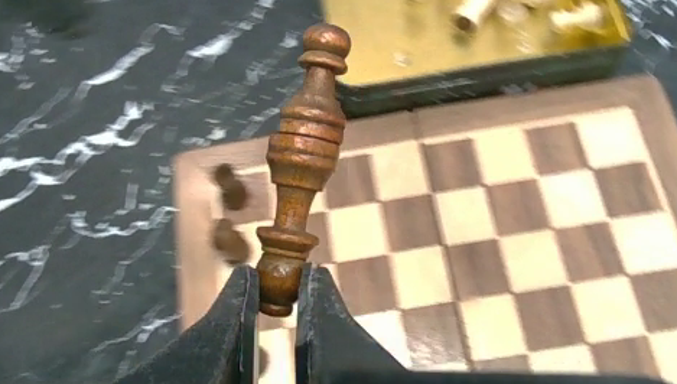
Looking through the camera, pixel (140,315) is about 35.6 cm away.
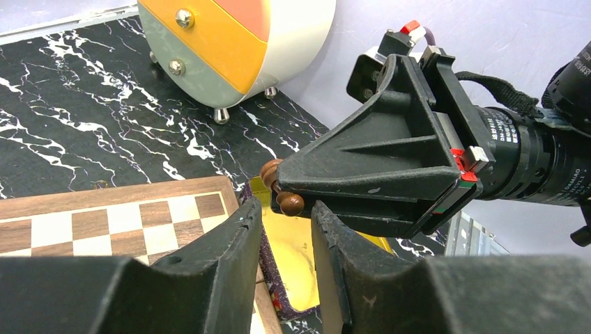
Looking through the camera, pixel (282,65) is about 41.2 cm away.
